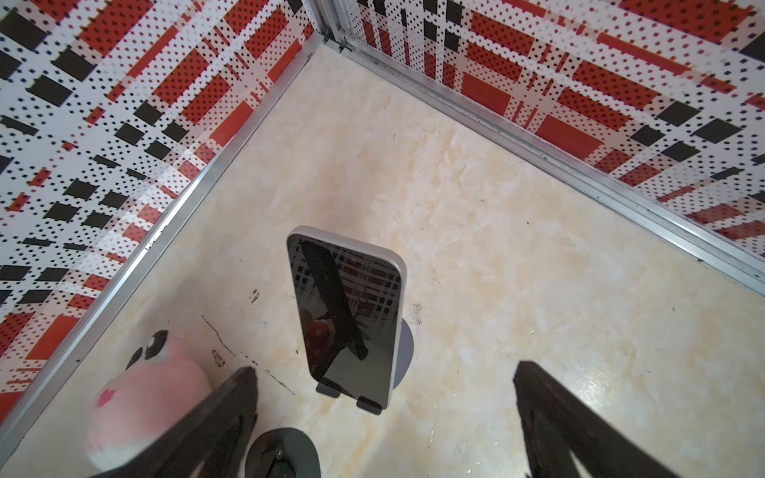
**To slide the phone away from the plush toy, which way should I push it, left or right, from the camera's view?**
right

**In a camera coordinate system whose z axis points into the scene, would the phone sit at a higher z than the plush toy?**
no

**If the only one of the plush toy and the phone left unmoved is the one nearest the lens, is the phone left unmoved?**
yes

**Once the picture is rotated 180 degrees, which would have the larger top-origin y pixel value, the plush toy or the phone?**
the phone

**To pan the camera from the phone toward the plush toy, which way should it turn, left or right?**
left

